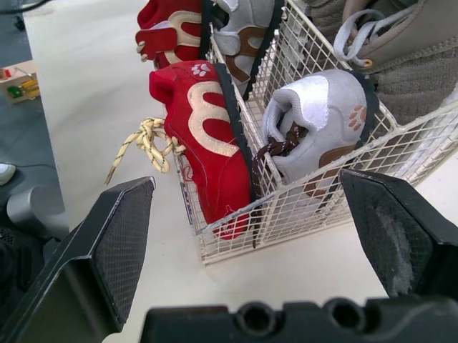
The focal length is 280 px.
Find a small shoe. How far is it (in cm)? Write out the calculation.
Location: (174, 35)
Endpoints: (136, 34), (209, 34)
Size in pixels = 209 − 136 = 73 px
Physical size ≈ 7.1 cm
Depth = focal length × physical size / size in pixels = 280 × 7.1 / 73 = 27.2 cm
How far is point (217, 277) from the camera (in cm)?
27.8
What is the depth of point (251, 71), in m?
0.311
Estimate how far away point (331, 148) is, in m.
0.176
